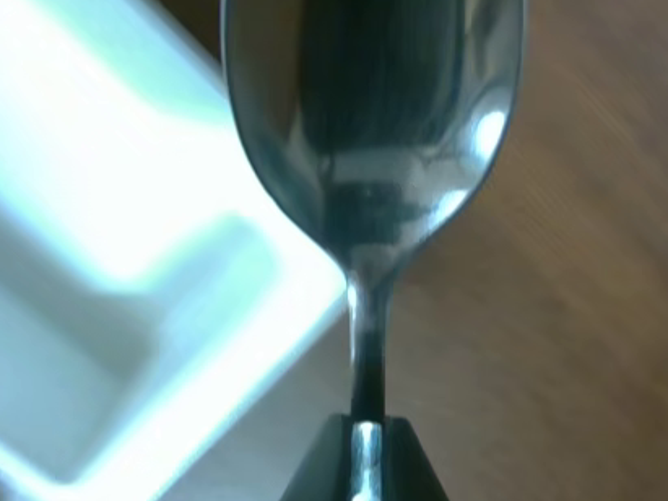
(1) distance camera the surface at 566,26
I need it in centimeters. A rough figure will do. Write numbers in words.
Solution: Twenty centimetres
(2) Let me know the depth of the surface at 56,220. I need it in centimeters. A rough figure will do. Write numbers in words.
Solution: Nineteen centimetres
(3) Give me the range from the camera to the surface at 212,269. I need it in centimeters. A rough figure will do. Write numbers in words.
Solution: Nineteen centimetres
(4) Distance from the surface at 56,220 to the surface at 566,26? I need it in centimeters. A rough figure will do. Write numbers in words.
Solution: Twenty centimetres
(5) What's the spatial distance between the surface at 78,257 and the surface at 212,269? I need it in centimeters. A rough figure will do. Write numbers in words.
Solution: Five centimetres
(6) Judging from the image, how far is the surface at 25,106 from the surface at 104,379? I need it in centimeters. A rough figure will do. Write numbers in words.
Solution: Ten centimetres
